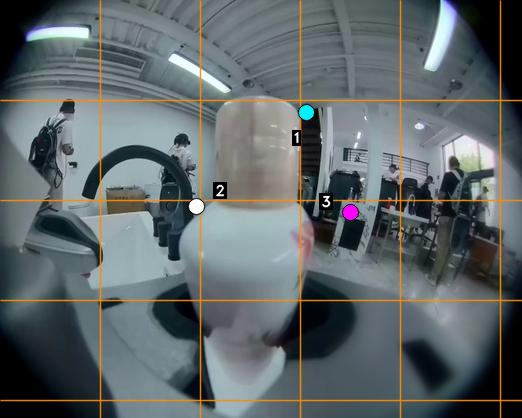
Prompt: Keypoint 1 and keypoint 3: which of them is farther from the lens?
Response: Keypoint 1, by depth.

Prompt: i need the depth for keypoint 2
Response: About 278 cm.

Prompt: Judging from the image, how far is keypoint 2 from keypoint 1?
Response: ~338 cm

